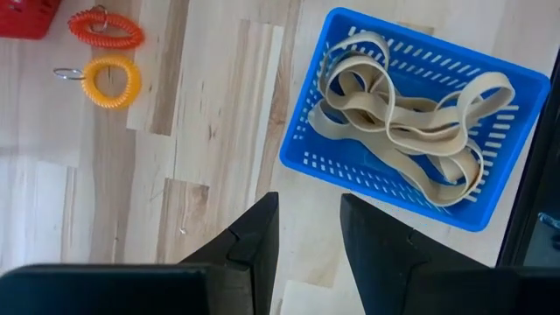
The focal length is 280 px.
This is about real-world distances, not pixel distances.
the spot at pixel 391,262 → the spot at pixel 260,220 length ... 35 mm
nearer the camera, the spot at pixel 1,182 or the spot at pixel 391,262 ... The spot at pixel 391,262
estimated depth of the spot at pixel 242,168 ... 264 mm
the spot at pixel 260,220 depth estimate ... 80 mm
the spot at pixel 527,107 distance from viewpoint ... 189 mm
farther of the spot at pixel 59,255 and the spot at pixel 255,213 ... The spot at pixel 59,255
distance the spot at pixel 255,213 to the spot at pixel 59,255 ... 313 mm
